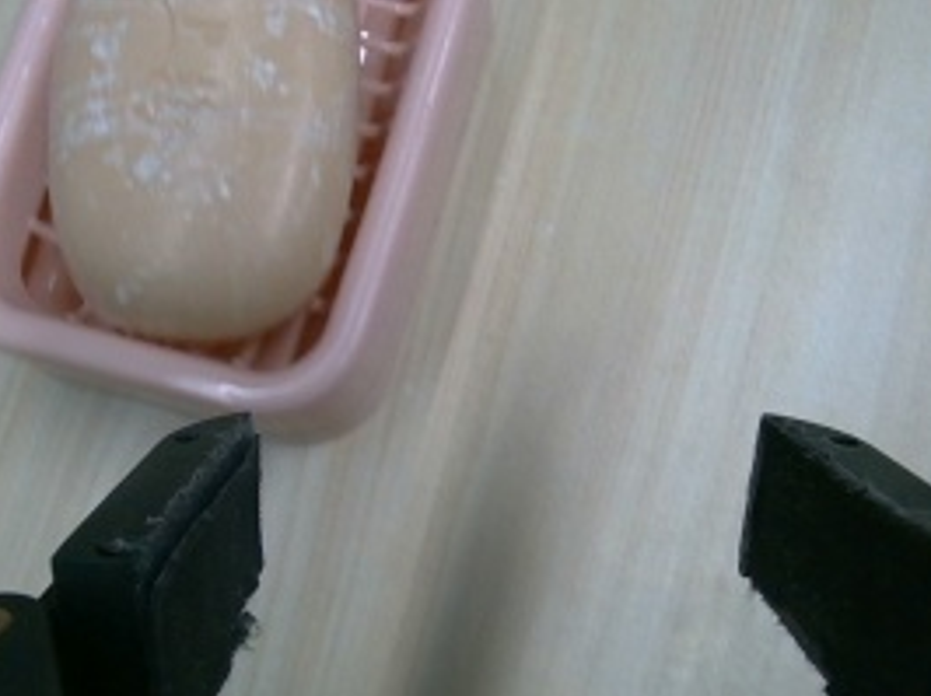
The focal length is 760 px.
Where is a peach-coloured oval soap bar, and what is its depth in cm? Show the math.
Location: (204, 82)
Edges: (50, 167), (351, 167)
Size in the image = 351 − 50 = 301 px
Physical size ≈ 5.4 cm
Distance from the camera = focal length × physical size ÷ size in the image = 760 × 5.4 ÷ 301 = 13.6 cm
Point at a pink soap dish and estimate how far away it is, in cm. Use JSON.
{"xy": [306, 372], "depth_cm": 13.5}
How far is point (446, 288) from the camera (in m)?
0.171
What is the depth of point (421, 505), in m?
0.164
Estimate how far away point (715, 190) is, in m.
0.173
